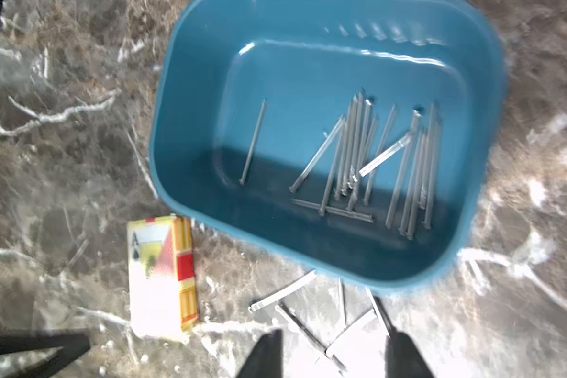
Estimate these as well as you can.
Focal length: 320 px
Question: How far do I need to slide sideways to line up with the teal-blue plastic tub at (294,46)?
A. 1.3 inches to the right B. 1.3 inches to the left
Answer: B

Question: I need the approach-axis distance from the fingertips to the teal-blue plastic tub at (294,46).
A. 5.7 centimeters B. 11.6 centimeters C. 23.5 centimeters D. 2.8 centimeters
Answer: C

